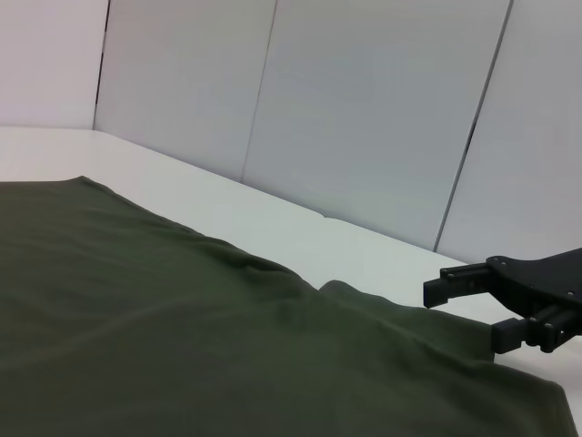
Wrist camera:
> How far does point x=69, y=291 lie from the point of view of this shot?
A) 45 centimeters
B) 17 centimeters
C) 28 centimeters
A
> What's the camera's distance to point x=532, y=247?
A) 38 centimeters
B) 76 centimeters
B
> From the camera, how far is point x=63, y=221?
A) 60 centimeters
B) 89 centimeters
A
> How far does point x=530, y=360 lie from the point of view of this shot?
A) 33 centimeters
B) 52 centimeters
B
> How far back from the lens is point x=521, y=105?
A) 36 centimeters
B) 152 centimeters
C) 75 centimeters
C
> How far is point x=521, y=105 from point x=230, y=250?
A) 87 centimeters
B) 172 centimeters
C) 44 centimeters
C
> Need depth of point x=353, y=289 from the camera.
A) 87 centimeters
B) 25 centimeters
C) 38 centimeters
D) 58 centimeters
D
